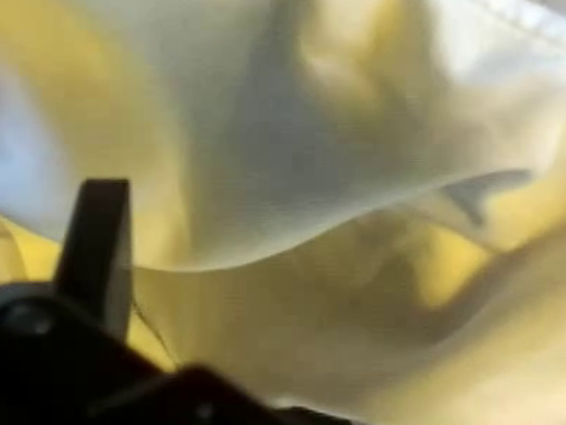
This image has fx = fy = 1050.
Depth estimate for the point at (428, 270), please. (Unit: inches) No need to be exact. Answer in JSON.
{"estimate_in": 10}
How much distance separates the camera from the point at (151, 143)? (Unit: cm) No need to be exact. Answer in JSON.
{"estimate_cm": 24}
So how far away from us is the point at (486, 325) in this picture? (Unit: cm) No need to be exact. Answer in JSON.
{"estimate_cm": 26}
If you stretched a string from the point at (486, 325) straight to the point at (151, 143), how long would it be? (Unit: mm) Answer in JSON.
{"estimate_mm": 93}
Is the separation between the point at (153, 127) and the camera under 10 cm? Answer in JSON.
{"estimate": false}
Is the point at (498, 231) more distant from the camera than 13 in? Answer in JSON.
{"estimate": false}
